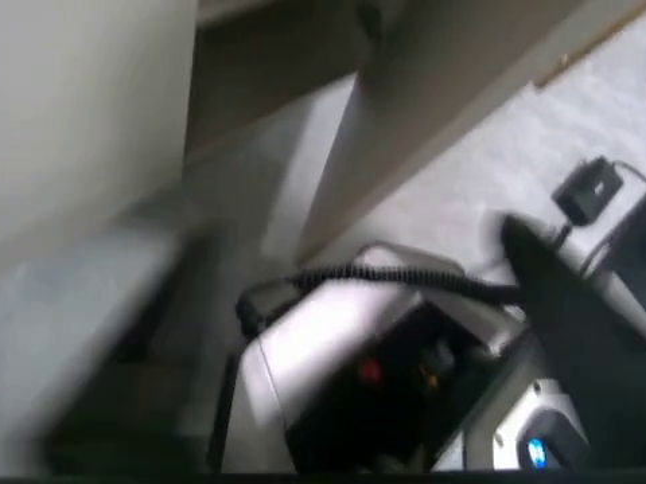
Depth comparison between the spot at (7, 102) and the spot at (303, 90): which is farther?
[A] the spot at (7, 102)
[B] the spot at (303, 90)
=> [B] the spot at (303, 90)
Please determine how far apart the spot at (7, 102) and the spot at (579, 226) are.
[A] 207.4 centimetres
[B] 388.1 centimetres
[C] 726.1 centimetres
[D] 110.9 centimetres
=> [D] 110.9 centimetres
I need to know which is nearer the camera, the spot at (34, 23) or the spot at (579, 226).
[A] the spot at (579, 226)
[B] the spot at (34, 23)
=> [B] the spot at (34, 23)
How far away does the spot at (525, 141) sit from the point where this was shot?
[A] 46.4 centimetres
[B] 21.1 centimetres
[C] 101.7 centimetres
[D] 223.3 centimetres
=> [C] 101.7 centimetres
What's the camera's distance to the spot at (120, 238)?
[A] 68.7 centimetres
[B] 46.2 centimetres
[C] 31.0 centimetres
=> [A] 68.7 centimetres
